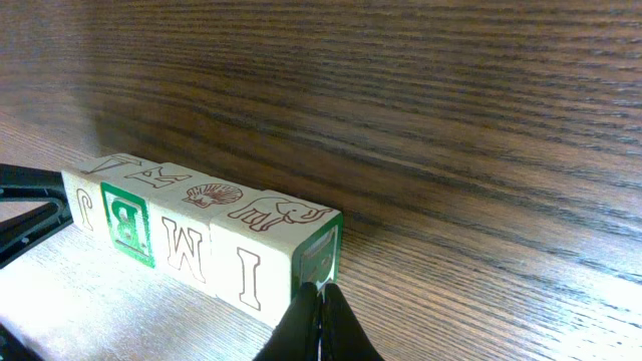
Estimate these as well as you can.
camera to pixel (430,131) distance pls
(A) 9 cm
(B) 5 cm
A
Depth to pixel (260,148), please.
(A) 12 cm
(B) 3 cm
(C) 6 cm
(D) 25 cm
A
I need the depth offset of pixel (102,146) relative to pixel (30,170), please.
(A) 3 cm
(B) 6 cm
A
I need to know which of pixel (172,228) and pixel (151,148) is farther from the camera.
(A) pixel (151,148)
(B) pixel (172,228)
A
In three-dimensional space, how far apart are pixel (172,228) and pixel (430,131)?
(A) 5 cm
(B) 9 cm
B
